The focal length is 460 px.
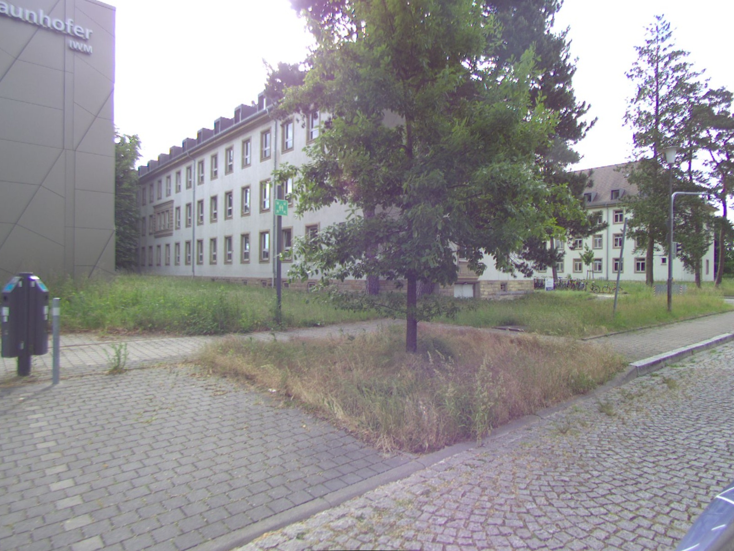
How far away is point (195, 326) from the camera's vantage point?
1042 centimetres

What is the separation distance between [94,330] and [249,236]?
946 inches

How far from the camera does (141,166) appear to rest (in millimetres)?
57497

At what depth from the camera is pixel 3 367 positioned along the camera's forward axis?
6.55m

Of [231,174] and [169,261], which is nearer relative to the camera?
[231,174]

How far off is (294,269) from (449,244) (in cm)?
269

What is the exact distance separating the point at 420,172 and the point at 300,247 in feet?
6.71

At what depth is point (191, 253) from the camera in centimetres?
4201

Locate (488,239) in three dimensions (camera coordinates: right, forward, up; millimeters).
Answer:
(1777, 6664, 502)

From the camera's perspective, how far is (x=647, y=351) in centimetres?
833

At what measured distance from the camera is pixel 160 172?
48.7 metres

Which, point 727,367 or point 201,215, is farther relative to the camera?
point 201,215

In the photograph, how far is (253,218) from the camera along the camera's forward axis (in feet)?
108

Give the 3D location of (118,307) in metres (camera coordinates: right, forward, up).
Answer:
(-5.44, 9.91, -0.68)

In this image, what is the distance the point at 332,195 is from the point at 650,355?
6.17 m

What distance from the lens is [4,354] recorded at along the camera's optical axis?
609 cm

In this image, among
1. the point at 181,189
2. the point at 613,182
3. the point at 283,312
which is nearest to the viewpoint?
the point at 283,312

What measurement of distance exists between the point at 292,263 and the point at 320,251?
670 millimetres

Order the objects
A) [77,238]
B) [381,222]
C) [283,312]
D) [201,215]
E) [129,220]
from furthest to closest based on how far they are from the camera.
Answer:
[129,220]
[201,215]
[77,238]
[283,312]
[381,222]

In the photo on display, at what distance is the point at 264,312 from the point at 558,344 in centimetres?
706

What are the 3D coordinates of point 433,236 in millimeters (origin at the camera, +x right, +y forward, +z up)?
(889, 6090, 506)

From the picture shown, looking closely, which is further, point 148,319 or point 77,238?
point 77,238

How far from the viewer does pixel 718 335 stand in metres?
10.9
